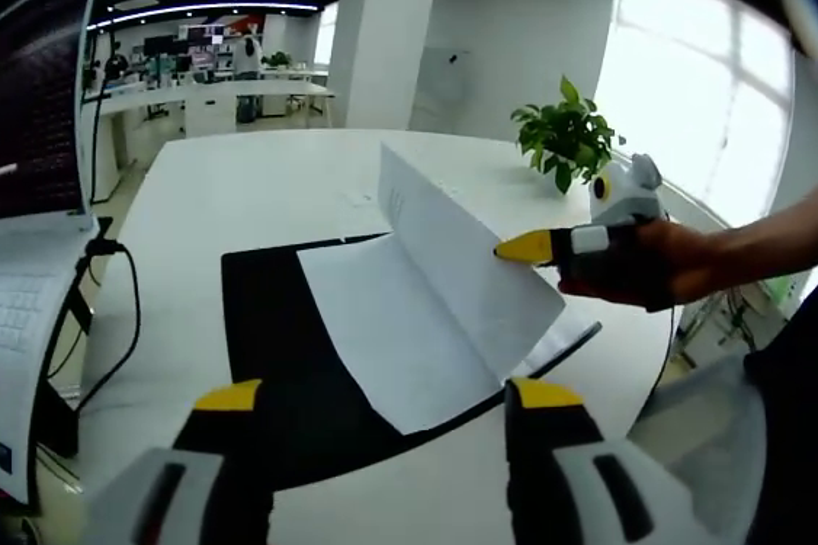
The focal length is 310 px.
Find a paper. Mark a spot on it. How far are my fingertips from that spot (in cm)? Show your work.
Where the fingertips would meet: pixel (394, 387), depth: about 11.6 cm
Paper: pixel (432, 320), depth: about 35.2 cm
Ahead = object depth - fingertip depth = 35.2 - 11.6 = 23.6 cm
Right of the fingertips: about 5.2 cm
Down from the fingertips: about 3.2 cm
Distance = sqrt(ahead^2 + right^2 + down^2) = sqrt(23.6^2 + 5.2^2 + 3.2^2) = 24.4 cm
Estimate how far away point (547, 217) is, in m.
0.712
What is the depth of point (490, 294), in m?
0.278
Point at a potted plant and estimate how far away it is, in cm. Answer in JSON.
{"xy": [567, 135], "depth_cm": 80.9}
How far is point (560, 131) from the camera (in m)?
0.822
